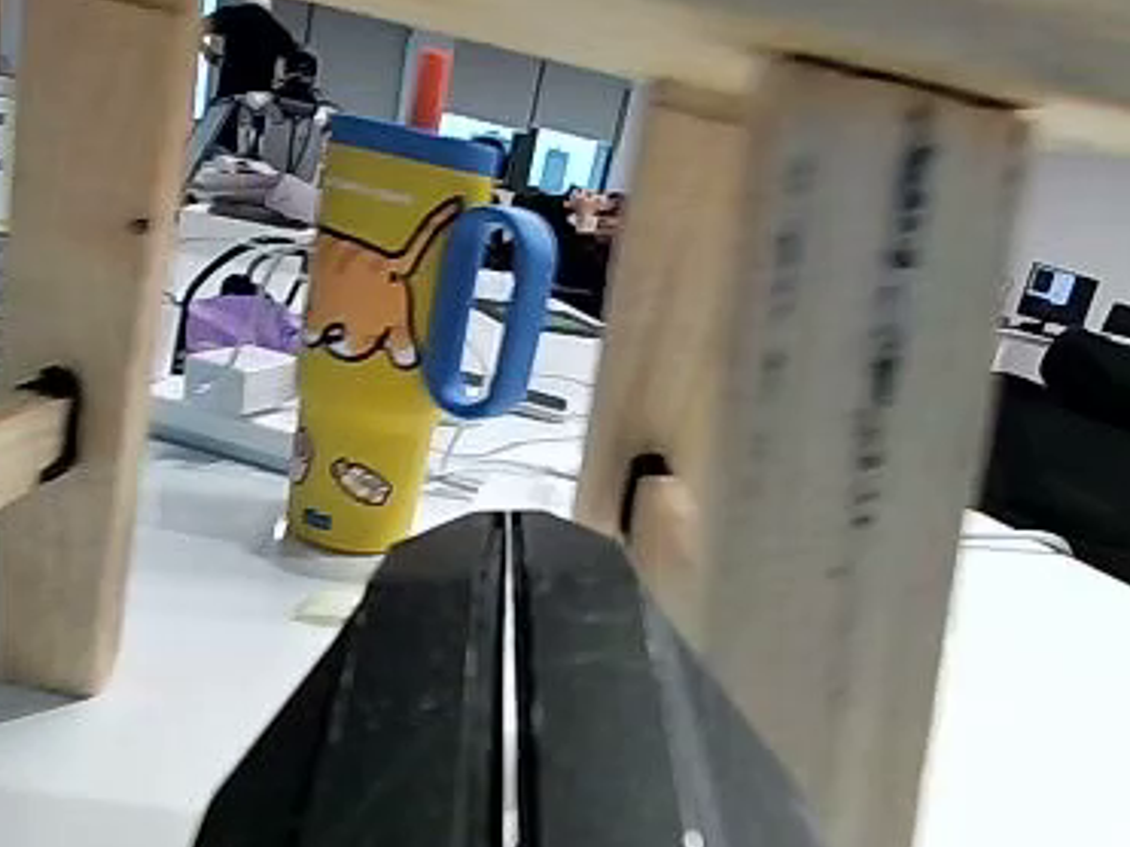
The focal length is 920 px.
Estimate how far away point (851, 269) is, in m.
0.12
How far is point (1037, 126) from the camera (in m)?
0.12
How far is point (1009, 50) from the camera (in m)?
0.10
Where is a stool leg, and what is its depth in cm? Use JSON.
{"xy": [814, 239], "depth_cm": 11.7}
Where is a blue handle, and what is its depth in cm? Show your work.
Position in the image: (455, 303)
Edges: (433, 302), (544, 324)
Size in pixels = √((544 - 433)² + (324 - 302)²) = 113 px
Actual size ≈ 5.3 cm
Distance = focal length × actual size / size in pixels = 920 × 5.3 / 113 = 43.2 cm
